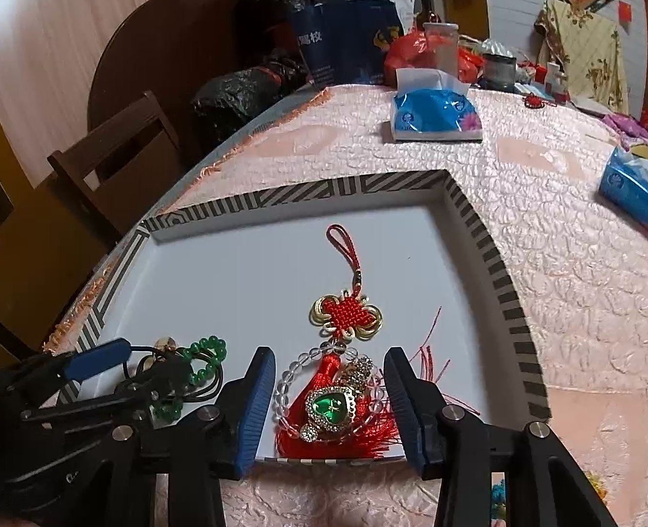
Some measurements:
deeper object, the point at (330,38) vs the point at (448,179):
the point at (330,38)
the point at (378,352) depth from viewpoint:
180 mm
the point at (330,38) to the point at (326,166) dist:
537 mm
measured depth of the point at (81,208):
539 mm
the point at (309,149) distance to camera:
415 mm
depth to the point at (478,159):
328 mm
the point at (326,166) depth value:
369 mm
